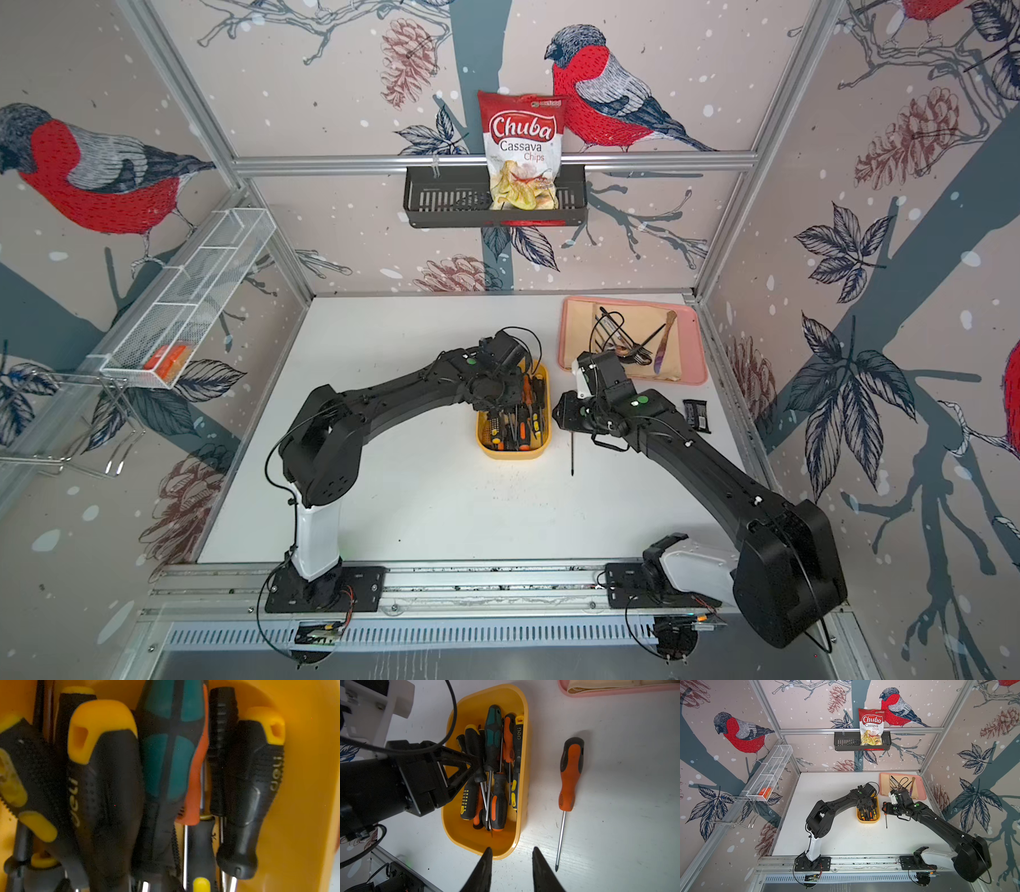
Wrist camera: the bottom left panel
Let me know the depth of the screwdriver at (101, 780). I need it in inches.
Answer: About 3.3 in
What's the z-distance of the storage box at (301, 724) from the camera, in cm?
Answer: About 13.4 cm
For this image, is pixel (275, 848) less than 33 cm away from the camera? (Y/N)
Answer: Y
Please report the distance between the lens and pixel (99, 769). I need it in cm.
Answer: About 8.4 cm
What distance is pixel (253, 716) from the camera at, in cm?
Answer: About 13.6 cm
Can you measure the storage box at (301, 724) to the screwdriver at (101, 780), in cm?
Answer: About 10.3 cm
